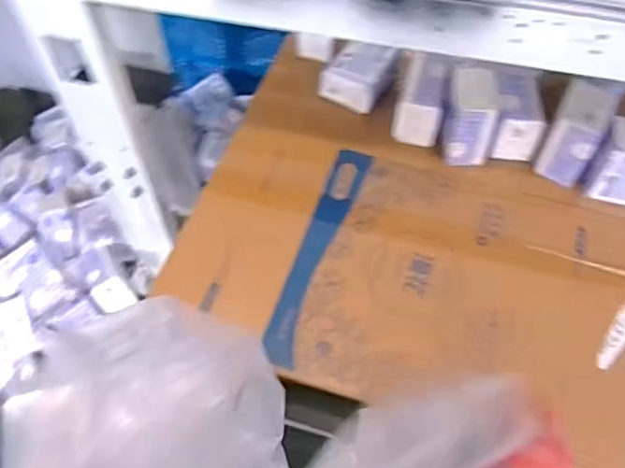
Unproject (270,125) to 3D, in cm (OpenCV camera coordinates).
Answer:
(-6.8, -17.7, 95.6)

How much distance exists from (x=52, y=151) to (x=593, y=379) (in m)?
1.260

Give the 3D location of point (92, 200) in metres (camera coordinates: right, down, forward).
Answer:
(-0.504, -0.078, 1.359)

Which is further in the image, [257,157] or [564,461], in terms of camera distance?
[257,157]

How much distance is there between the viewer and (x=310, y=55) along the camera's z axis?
103.8 centimetres

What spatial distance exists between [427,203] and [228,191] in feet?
0.963

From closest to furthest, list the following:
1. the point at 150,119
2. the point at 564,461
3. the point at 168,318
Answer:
the point at 564,461, the point at 168,318, the point at 150,119

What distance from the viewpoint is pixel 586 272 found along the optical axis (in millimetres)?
834

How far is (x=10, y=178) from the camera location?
1.450m

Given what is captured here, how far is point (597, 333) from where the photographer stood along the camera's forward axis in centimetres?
79.9

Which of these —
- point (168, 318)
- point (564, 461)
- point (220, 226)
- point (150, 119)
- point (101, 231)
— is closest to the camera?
point (564, 461)

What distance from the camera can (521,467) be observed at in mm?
448

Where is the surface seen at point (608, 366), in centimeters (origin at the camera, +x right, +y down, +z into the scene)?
(37.6, 16.8, 76.6)

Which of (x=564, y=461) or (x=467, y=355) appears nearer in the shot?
(x=564, y=461)

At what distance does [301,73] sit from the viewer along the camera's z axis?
3.387ft

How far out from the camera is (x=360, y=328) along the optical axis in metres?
0.799

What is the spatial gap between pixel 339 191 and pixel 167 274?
10.93 inches

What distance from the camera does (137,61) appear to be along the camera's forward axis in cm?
93.9

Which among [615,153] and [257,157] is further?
[257,157]

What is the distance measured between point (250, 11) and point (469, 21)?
0.243 metres

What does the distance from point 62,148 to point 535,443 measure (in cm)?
128.9

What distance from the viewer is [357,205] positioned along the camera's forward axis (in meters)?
0.881

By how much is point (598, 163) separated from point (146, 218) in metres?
0.777
